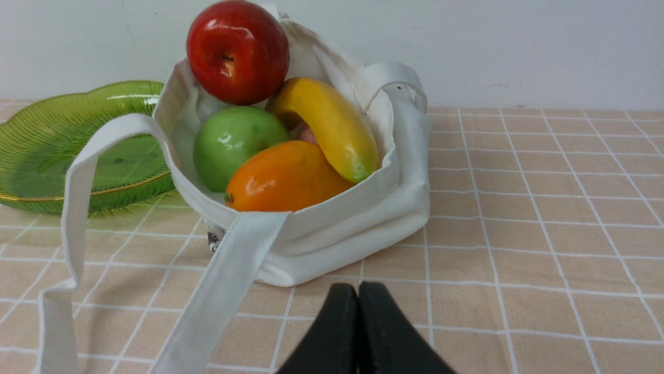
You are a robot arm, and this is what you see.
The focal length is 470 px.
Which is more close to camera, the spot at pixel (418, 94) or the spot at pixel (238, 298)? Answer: Comparing how far the spot at pixel (418, 94) and the spot at pixel (238, 298) are from the camera, the nearer is the spot at pixel (238, 298).
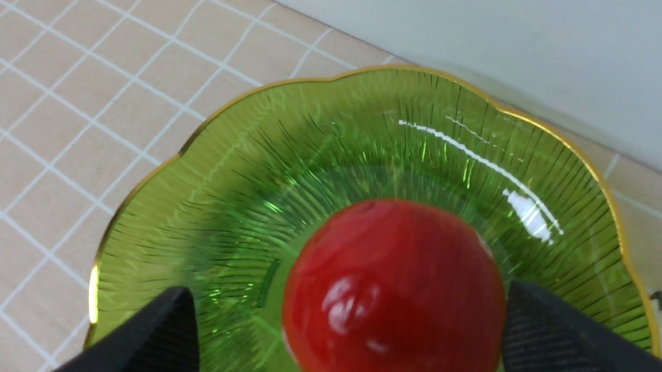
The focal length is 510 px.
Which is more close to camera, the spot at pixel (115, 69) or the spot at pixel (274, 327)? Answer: Comparing how far the spot at pixel (115, 69) and the spot at pixel (274, 327) are from the camera, the nearer is the spot at pixel (274, 327).
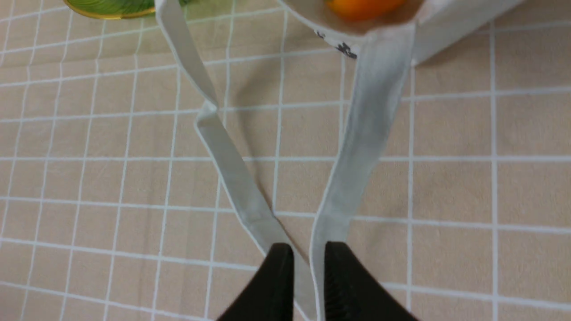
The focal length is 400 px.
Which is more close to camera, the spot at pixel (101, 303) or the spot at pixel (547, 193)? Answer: Comparing how far the spot at pixel (101, 303) and the spot at pixel (547, 193) are from the camera, the nearer is the spot at pixel (547, 193).
